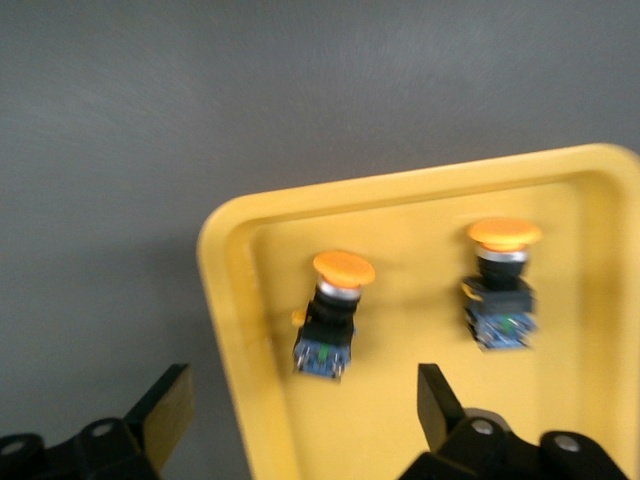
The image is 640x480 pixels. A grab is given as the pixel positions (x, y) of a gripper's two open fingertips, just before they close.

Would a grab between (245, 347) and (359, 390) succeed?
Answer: No

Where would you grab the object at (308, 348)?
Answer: [[286, 297], [371, 319]]

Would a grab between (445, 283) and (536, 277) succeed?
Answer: Yes

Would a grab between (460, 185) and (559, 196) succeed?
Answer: No

